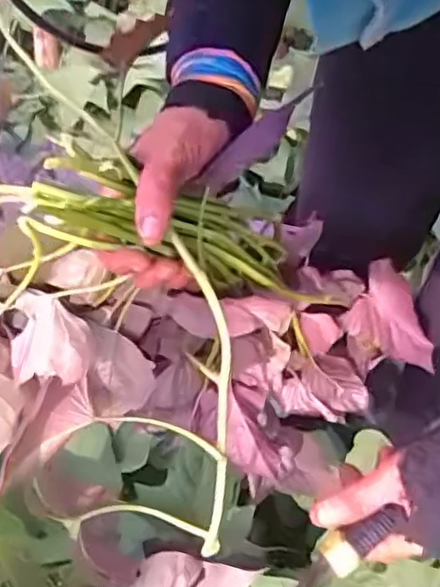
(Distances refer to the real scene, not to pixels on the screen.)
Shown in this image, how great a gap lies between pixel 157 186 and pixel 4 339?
0.514 feet

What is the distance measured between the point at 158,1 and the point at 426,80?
81.0 cm

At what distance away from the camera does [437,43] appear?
1.940ft

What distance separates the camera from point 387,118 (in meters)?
0.614

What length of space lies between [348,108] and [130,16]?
84.5cm

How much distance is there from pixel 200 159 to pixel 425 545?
25.3 centimetres

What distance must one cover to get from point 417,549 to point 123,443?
41.0 cm

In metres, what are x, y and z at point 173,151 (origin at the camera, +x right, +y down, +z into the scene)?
(-0.027, -0.073, 0.360)

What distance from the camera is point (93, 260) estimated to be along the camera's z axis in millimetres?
392

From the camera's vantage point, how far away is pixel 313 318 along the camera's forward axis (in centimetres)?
48.3

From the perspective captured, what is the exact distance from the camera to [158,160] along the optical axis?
1.182ft

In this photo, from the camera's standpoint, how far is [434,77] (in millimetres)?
594

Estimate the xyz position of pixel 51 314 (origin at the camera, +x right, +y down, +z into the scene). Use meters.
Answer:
(-0.103, 0.014, 0.385)

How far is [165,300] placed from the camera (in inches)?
17.27

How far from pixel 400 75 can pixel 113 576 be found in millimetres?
482

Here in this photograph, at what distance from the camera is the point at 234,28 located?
39.3 centimetres

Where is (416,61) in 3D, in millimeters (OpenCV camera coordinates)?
(163, -190, 601)

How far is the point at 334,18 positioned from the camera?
176mm
